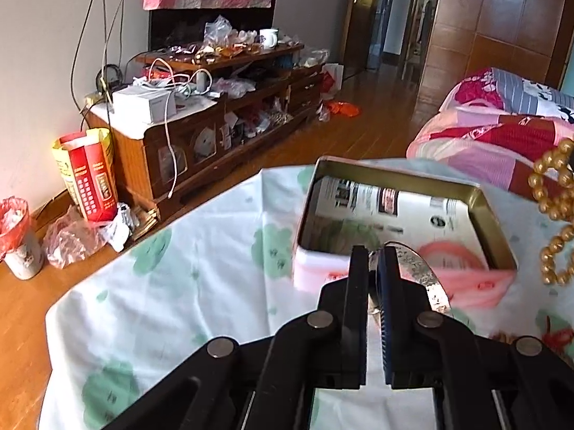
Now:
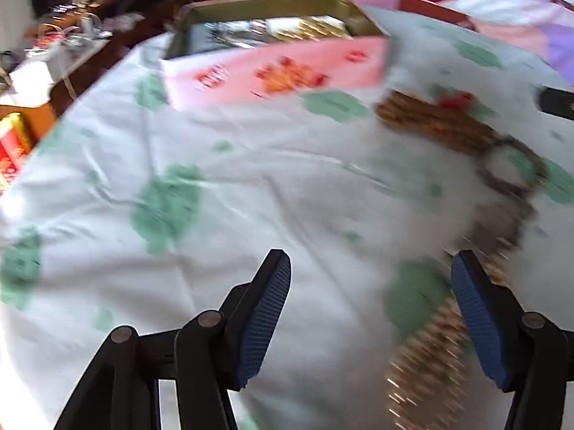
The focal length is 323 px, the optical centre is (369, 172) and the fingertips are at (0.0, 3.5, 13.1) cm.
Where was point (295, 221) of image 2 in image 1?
out of view
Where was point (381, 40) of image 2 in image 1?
[512, 272]
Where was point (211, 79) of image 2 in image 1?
[342, 277]
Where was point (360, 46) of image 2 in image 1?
[492, 278]
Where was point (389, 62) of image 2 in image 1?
[510, 283]
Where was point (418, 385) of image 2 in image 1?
out of view
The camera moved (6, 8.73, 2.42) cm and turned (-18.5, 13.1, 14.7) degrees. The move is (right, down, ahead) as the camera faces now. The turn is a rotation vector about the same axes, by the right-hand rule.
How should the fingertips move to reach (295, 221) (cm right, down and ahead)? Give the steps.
In image 1: out of view, so can't triangulate
Estimated depth ≈ 17.3 cm
Right of the camera ≈ -4.1 cm
Down from the camera ≈ 2.7 cm
Offset = (right, down, depth) - fingertips = (-4.1, 2.7, 17.3) - (0.0, 3.5, 13.1) = (-4.1, -0.8, 4.2) cm
Between the fingers? no
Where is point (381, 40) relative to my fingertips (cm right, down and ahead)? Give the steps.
In image 1: (512, 272)
Lens distortion: too large to triangulate
Estimated depth ≈ 25.8 cm
Right of the camera ≈ 1.0 cm
Down from the camera ≈ -11.3 cm
Offset = (right, down, depth) - fingertips = (1.0, -11.3, 25.8) - (0.0, 3.5, 13.1) = (1.0, -14.8, 12.7) cm
Between the fingers? no
